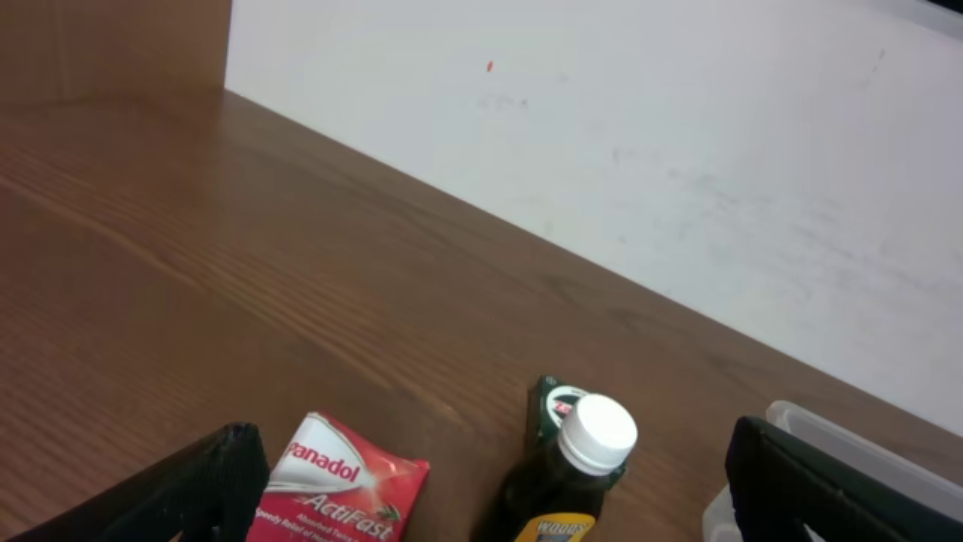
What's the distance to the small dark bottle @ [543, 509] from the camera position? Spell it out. Twenty-two centimetres.
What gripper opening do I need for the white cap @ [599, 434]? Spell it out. Three centimetres.
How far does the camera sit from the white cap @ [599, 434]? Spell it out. Twenty centimetres.
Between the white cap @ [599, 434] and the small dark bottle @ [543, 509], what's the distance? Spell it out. Five centimetres.
